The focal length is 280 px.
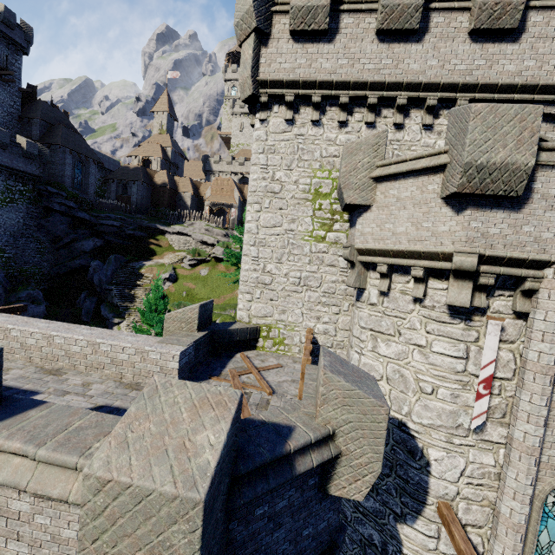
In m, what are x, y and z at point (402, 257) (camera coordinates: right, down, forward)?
(3.53, -0.57, 7.82)

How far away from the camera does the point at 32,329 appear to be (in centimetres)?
830

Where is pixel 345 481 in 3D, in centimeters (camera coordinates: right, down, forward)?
(122, 365, 496)

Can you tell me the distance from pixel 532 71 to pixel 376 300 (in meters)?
9.12

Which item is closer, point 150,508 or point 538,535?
point 150,508

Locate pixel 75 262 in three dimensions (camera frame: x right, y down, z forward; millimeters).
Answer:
(-25906, -1950, 35656)

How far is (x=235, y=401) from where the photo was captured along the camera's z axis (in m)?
3.68

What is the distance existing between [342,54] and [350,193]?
556 centimetres

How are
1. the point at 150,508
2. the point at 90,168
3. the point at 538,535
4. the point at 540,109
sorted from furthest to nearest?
the point at 90,168
the point at 538,535
the point at 540,109
the point at 150,508

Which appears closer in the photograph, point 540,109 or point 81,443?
point 81,443

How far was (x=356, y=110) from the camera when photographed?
33.8 feet

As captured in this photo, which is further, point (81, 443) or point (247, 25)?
point (247, 25)

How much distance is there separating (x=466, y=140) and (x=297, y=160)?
6030mm

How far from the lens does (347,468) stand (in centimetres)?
494

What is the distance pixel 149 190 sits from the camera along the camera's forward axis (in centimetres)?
4894

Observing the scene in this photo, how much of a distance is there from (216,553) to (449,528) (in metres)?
6.66

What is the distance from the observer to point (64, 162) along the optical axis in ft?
117

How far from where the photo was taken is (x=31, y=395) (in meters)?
6.66

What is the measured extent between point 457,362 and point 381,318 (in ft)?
7.33

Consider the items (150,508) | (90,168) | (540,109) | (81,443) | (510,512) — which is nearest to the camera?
(150,508)

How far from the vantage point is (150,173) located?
49719 millimetres

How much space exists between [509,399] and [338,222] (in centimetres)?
724

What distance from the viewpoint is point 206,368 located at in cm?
920
